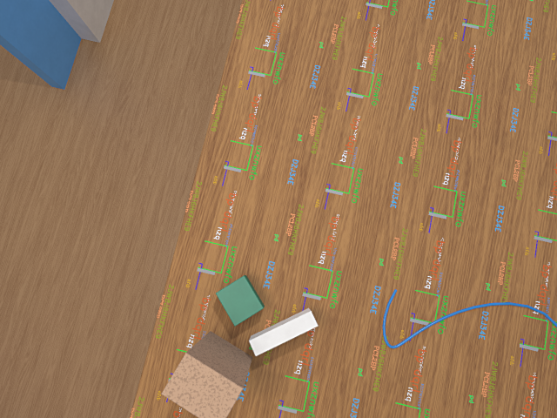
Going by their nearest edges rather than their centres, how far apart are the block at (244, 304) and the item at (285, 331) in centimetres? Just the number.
2.9
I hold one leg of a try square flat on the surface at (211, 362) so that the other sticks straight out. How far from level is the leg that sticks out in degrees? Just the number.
0
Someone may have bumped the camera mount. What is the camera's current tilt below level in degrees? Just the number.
81
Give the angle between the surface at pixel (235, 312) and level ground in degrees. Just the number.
0
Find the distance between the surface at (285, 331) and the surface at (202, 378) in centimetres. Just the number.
16.5
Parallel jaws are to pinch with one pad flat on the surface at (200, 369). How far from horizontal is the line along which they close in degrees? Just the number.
89
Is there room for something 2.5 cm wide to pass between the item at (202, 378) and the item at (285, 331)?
no
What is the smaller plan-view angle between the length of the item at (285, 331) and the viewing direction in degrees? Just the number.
65
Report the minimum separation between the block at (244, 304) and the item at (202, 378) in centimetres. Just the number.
3.3
